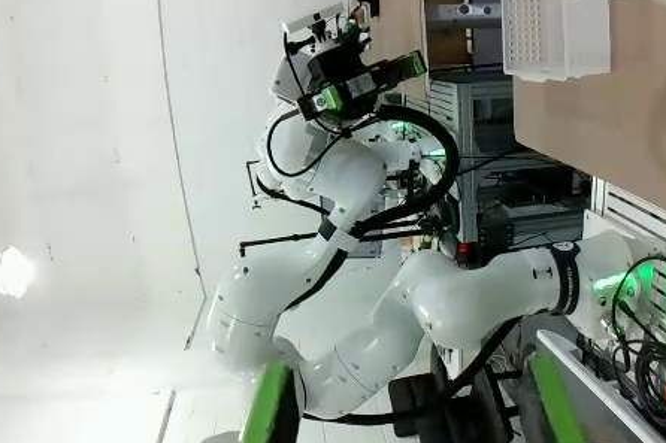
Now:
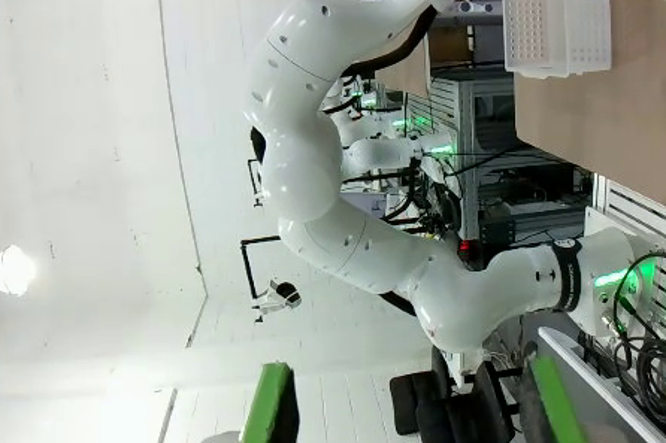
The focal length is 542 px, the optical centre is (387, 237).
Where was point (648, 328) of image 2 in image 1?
[647, 331]
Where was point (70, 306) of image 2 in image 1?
[69, 307]
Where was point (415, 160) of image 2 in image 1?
[414, 162]
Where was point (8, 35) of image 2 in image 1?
[7, 36]
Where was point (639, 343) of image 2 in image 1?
[638, 346]
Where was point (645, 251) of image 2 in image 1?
[644, 254]
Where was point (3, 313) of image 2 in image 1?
[2, 315]
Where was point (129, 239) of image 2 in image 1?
[128, 240]
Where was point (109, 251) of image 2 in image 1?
[108, 252]
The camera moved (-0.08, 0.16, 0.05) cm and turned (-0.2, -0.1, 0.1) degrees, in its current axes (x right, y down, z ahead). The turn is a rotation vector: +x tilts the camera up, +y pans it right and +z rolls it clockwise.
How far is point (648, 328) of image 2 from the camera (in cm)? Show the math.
In image 1: (647, 331)
Lens distortion: too large to triangulate
Estimated depth ≈ 81.1 cm
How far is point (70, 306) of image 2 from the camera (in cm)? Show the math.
In image 1: (69, 307)
Lens distortion: too large to triangulate
Estimated depth ≈ 475.8 cm
